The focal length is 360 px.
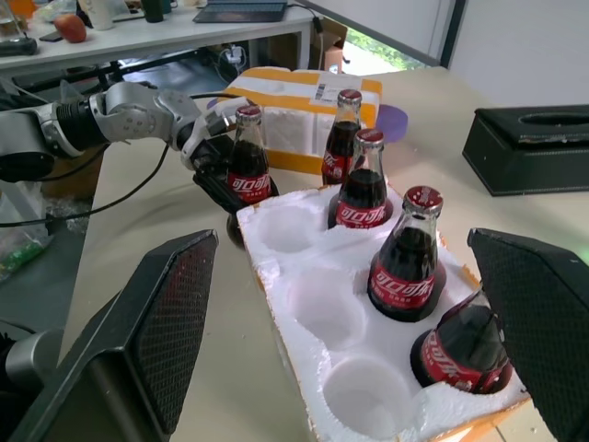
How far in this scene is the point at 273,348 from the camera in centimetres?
37.0

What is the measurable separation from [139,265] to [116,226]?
0.489 meters

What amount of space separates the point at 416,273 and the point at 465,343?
6.3 centimetres

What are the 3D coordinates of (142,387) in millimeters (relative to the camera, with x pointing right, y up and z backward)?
(-25, -28, -61)

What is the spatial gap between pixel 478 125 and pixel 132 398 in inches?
24.72

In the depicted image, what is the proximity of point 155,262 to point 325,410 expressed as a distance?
0.216 meters

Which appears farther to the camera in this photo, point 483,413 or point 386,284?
point 386,284

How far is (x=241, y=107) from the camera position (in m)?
0.405

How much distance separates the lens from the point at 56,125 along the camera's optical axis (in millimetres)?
403

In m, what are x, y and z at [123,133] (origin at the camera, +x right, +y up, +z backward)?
(-0.194, 0.101, -0.423)

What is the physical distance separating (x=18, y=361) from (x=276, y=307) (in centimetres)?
35.3

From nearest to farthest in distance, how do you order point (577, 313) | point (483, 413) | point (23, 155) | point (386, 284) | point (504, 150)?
point (577, 313), point (483, 413), point (386, 284), point (23, 155), point (504, 150)

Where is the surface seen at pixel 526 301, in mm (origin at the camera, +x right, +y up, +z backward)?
(51, -18, -77)

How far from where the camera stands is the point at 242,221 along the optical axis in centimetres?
37.8

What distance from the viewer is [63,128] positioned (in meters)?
0.405

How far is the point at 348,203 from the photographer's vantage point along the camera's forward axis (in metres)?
0.363

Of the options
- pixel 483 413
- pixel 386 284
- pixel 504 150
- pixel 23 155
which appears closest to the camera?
pixel 483 413

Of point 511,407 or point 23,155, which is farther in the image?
point 23,155

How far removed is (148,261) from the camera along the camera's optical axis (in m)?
0.076

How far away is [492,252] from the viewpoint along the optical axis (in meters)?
0.092

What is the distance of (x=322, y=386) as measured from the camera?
263 mm

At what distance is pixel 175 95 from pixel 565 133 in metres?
0.519

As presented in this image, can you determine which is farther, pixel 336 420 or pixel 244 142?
pixel 244 142
